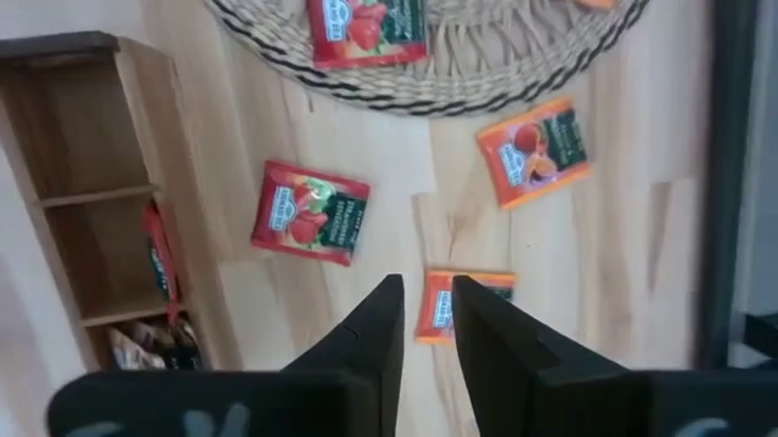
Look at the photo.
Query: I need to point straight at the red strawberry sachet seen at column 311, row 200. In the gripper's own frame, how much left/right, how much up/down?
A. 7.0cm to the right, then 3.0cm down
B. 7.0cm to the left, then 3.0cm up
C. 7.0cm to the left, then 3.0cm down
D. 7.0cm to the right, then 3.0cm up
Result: C.
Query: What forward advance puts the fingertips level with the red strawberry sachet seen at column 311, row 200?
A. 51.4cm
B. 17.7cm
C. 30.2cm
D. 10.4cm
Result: B.
